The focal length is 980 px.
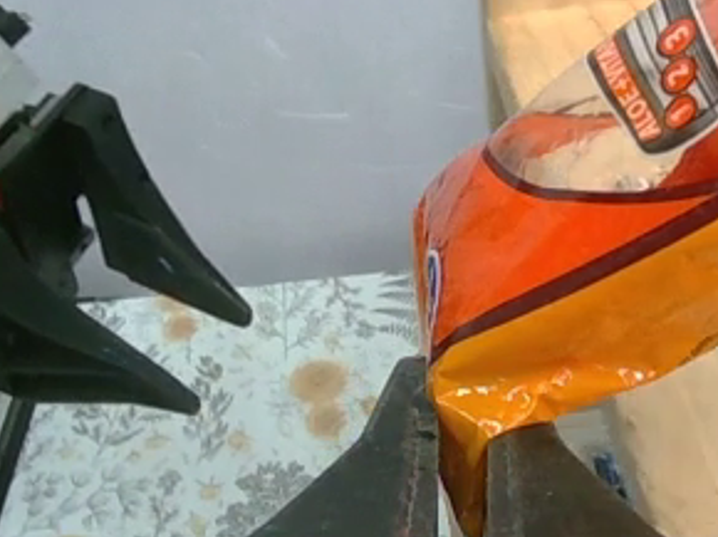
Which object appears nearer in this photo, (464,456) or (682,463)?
(464,456)

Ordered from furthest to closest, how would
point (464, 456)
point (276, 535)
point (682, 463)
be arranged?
point (682, 463) > point (464, 456) > point (276, 535)

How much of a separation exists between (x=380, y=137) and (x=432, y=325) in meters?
0.695

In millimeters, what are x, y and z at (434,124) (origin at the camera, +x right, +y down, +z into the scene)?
(63, -118, 800)

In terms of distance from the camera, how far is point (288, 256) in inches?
35.38

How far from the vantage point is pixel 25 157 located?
0.392m

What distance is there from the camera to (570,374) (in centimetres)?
11.5

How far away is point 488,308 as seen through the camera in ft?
0.380

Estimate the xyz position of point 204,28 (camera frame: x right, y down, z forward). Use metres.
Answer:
(-0.114, -0.181, 0.748)

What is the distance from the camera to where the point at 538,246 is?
113mm

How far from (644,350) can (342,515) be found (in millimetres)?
45

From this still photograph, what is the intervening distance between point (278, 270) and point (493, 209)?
79.4 cm

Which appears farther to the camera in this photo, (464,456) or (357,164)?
(357,164)

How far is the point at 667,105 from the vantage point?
106mm

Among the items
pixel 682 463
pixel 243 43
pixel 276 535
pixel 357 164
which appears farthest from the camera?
pixel 357 164

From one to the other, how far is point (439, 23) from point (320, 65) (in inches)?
3.90

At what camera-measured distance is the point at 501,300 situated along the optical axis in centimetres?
11.5

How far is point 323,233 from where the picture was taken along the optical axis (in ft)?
2.887

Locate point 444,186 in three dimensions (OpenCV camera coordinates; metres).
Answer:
(0.012, -0.011, 0.136)

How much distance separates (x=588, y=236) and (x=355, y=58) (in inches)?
26.48

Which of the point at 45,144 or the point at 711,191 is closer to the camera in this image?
the point at 711,191

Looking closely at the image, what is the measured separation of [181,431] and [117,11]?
1.046 feet

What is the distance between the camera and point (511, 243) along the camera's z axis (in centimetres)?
11.6
